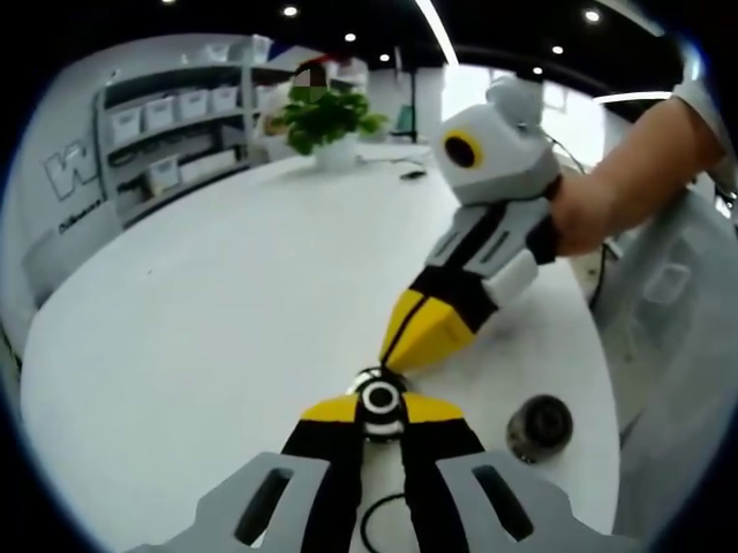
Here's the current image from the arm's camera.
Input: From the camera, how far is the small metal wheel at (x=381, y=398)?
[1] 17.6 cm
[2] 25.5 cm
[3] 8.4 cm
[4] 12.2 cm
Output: [4]
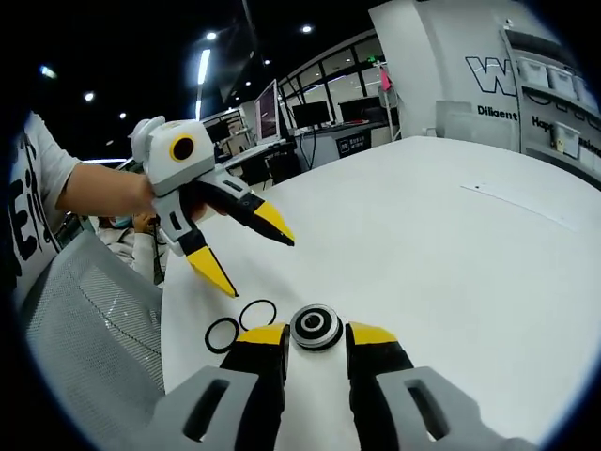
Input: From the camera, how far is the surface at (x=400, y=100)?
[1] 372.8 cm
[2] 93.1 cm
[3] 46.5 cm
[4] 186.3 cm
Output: [4]
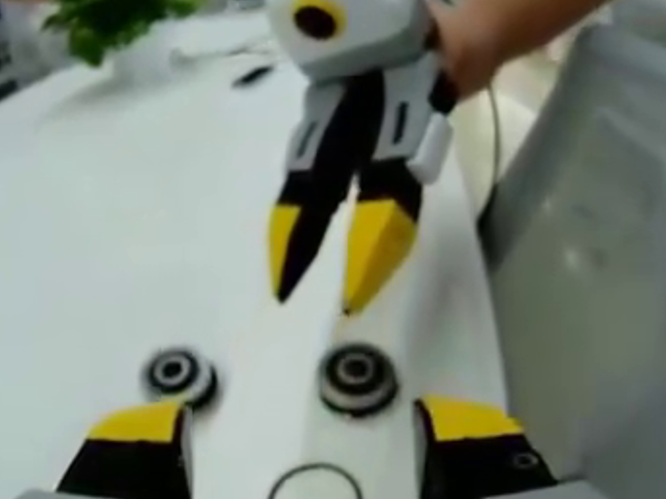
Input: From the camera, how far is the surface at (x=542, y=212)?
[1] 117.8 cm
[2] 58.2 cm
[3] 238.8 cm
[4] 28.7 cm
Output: [4]
